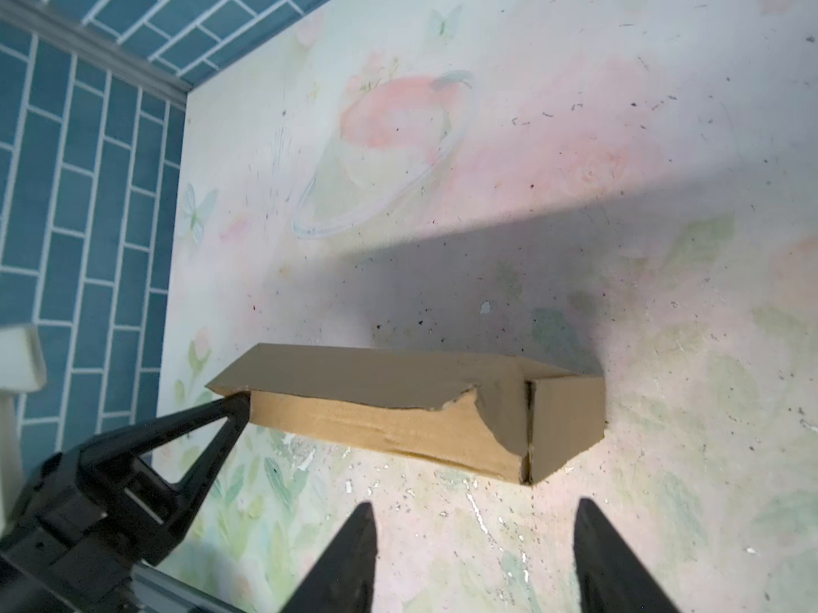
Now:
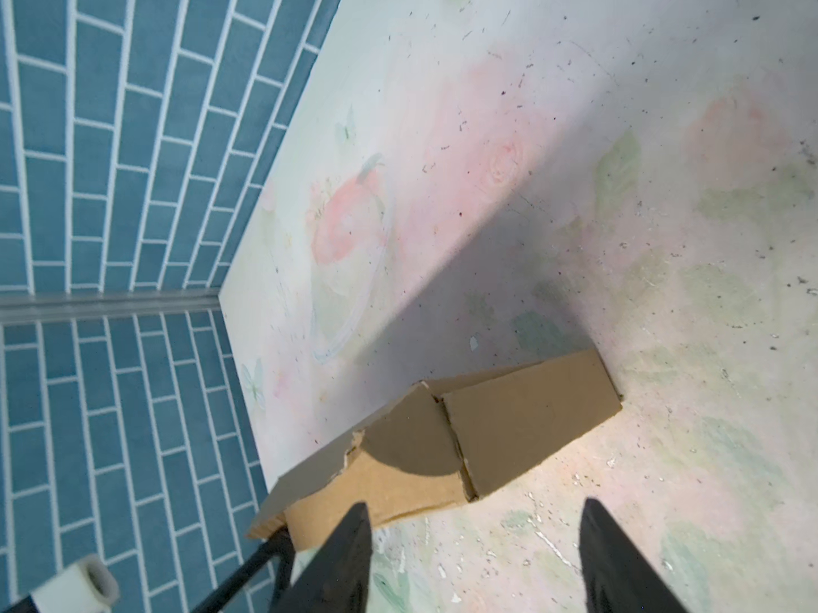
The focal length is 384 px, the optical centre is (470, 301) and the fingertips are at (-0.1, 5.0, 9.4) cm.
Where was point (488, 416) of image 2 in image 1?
[553, 414]
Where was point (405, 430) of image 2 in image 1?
[503, 400]
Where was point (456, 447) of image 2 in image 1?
[528, 432]
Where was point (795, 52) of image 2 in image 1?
out of view
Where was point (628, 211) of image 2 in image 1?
[694, 279]
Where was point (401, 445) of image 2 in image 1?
[498, 414]
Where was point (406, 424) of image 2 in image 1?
[505, 395]
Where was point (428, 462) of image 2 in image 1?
[511, 438]
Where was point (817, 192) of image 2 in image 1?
out of view
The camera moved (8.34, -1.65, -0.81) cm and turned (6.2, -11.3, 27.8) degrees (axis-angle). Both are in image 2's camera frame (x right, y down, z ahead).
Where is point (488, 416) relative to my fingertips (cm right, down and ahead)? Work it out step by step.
In image 1: (553, 414)
Lens distortion: small
Corrected for the turn = (553, 414) rotated by (-6.2, 11.3, -27.8) degrees = (699, 392)
Parallax in x = 699 - 488 = 211 px
Pixels from centre = 699 - 470 = 229 px
Depth = (focal length · move right - pixels from centre · move ahead) / parallax = (384 · 8.34 - 229 · (-0.81)) / 211 = (3202.56 - (-185.49)) / 211 = 3388.05 / 211 = 16.1 cm
Right of the camera ≈ 0.7 cm
Down from the camera ≈ 4.5 cm
From the fingertips = (right, down, depth) - fingertips = (0.7, 4.5, 16.1) - (-0.1, 5.0, 9.4) = (0.8, -0.5, 6.7) cm
Is that point where the fingertips would close? no
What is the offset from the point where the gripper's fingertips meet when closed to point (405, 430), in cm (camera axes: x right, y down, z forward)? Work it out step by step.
In image 1: (503, 400)
Lens distortion: small
Corrected for the turn = (503, 400) rotated by (-6.2, 11.3, -27.8) degrees = (638, 402)
Parallax in x = 638 - 405 = 233 px
Pixels from centre = 638 - 470 = 168 px
Depth = (focal length · move right - pixels from centre · move ahead) / parallax = (384 · 8.34 - 168 · (-0.81)) / 233 = (3202.56 - (-136.08)) / 233 = 3338.64 / 233 = 14.3 cm
Right of the camera ≈ -2.5 cm
Down from the camera ≈ 4.5 cm
From the fingertips = (right, down, depth) - fingertips = (-2.5, 4.5, 14.3) - (-0.1, 5.0, 9.4) = (-2.4, -0.5, 4.9) cm
Is that point where the fingertips would close? no
